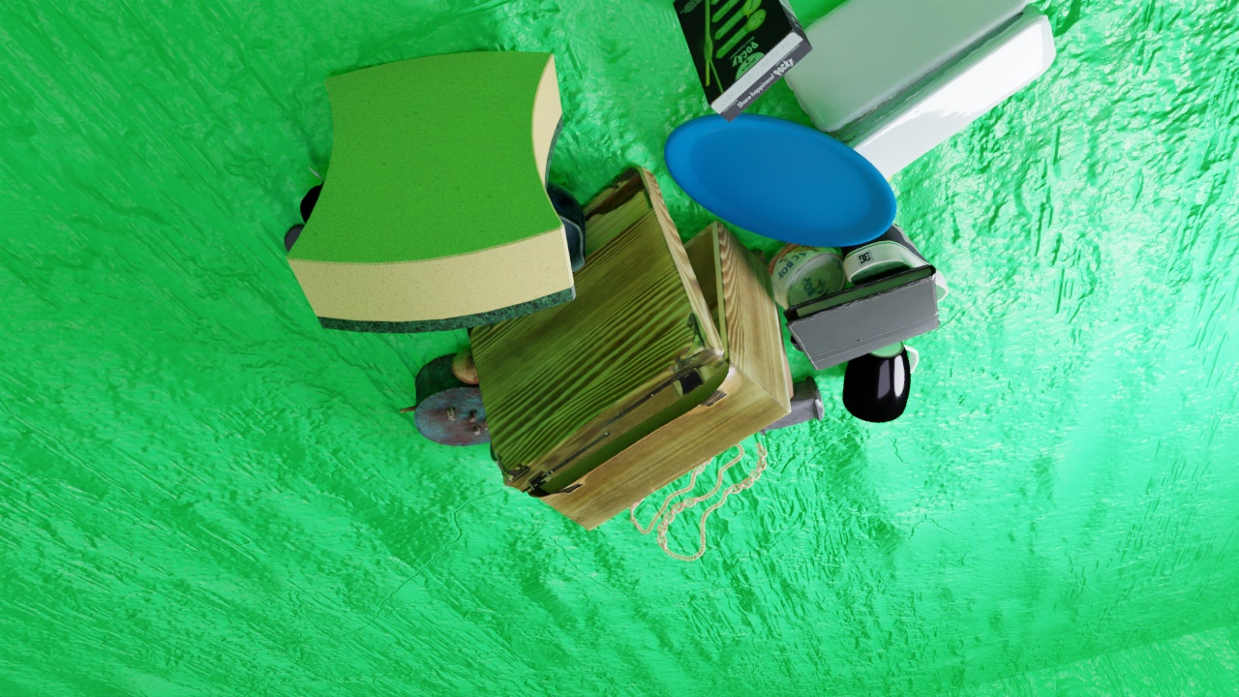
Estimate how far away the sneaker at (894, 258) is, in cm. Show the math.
Edge pixels: (842, 264), (946, 281)
Actual span across the view ≈ 12.0 cm
Span in the image = √((946 − 842)² + (281 − 264)²) = 105 px
Focal length ≈ 890 px
Depth = focal length × actual span / span in the image = 890 × 12.0 / 105 = 101.7 cm
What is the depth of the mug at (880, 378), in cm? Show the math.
Edge pixels: (881, 348), (881, 422)
Actual span across the view ≈ 9.7 cm
Span in the image = 422 − 348 = 74 px
Depth = focal length × actual span / span in the image = 890 × 9.7 / 74 = 116.7 cm
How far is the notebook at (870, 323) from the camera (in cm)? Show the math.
Edge pixels: (791, 341), (936, 292)
Actual span across the view ≈ 17.5 cm
Span in the image = √((936 − 791)² + (341 − 292)²) = 153 px
Depth = focal length × actual span / span in the image = 890 × 17.5 / 153 = 101.8 cm
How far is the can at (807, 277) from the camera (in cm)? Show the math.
Edge pixels: (770, 277), (845, 277)
Actual span across the view ≈ 8.5 cm
Span in the image = 845 − 770 = 75 px
Depth = focal length × actual span / span in the image = 890 × 8.5 / 75 = 100.9 cm
